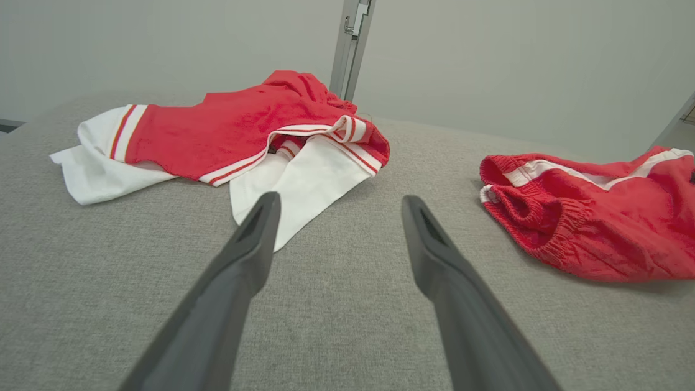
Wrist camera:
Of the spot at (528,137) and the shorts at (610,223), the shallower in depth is the shorts at (610,223).
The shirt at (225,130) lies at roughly 26 cm from the camera.
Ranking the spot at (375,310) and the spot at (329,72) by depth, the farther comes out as the spot at (329,72).
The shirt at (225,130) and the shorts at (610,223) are 32 cm apart.
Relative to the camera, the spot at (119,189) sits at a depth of 21 cm.
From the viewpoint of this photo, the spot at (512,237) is 28 cm away.
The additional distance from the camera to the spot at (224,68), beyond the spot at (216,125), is 39 cm.
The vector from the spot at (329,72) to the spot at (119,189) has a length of 57 cm.
